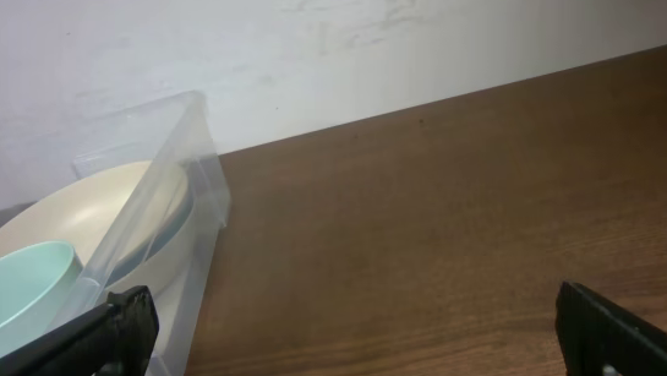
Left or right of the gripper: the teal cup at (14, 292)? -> Left.
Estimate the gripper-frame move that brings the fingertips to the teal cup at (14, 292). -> Left: 199 mm, then down: 97 mm, then forward: 108 mm.
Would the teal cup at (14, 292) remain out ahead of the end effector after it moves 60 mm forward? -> Yes.
